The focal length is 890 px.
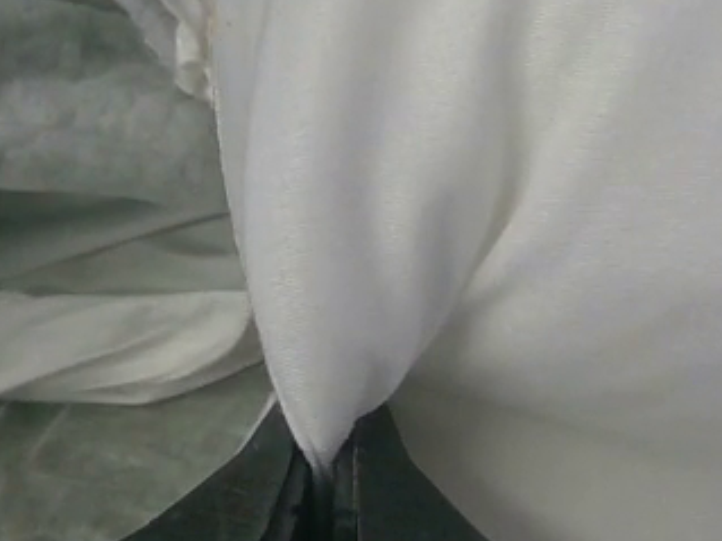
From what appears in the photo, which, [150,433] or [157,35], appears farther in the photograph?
[150,433]

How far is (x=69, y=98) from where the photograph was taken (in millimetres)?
376

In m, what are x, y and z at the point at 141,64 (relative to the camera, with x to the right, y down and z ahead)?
(-0.092, -0.087, 0.376)

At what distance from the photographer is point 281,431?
0.377 feet

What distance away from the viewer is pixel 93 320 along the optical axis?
0.415 meters

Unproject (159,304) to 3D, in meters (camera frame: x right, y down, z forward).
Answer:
(-0.093, 0.016, 0.412)

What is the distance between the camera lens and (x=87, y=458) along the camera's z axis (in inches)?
17.13

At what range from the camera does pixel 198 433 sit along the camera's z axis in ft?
1.378

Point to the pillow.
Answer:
(711, 91)

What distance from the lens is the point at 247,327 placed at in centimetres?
39.6

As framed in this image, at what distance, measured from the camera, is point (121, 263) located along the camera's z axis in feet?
1.477

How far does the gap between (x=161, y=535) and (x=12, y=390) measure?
1.235 ft

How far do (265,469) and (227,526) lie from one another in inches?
0.64

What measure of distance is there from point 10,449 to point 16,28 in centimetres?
21.1

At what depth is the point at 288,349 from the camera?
4.99 inches

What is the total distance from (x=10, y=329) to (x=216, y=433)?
0.114 meters
